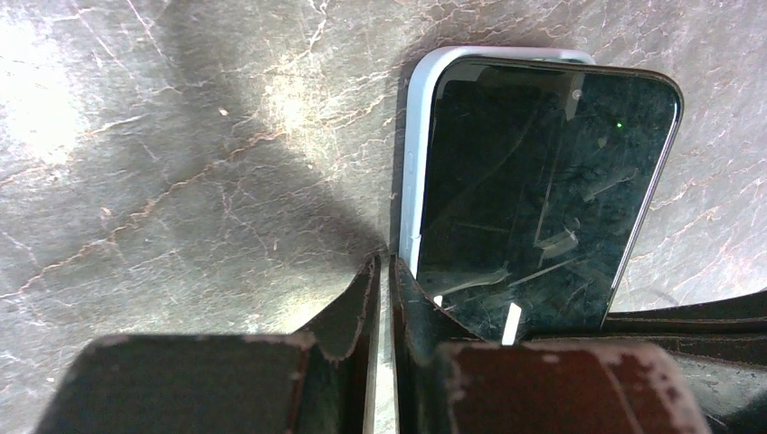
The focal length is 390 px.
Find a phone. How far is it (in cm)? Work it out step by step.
Location: (539, 135)
Endpoints: (403, 190), (648, 202)
Size in pixels = √((648 − 403)² + (202 − 190)²) = 245 px
Real size ≈ 8.5 cm
Distance = focal length × real size / size in pixels = 390 × 8.5 / 245 = 13.5 cm
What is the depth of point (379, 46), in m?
0.12
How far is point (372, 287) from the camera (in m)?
0.11
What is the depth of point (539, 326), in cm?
15.5
